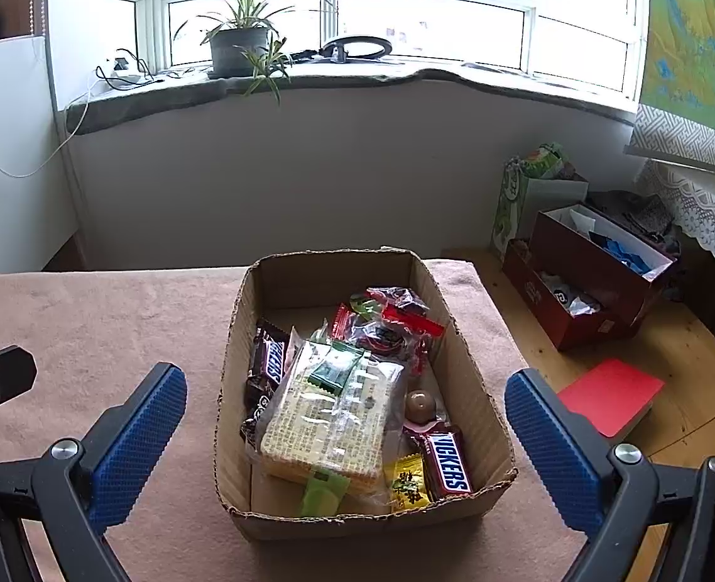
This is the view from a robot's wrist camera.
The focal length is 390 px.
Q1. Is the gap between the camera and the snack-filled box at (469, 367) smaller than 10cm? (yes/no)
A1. no

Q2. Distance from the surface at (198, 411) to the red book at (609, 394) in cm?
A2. Somewhere around 62.1cm.

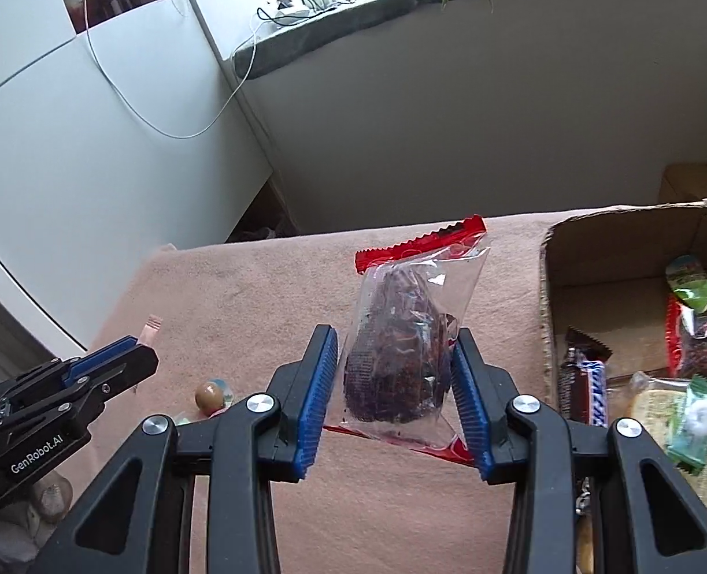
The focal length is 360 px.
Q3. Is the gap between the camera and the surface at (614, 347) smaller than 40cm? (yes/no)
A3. yes

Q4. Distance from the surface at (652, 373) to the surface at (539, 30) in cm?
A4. Somewhere around 59.5cm.

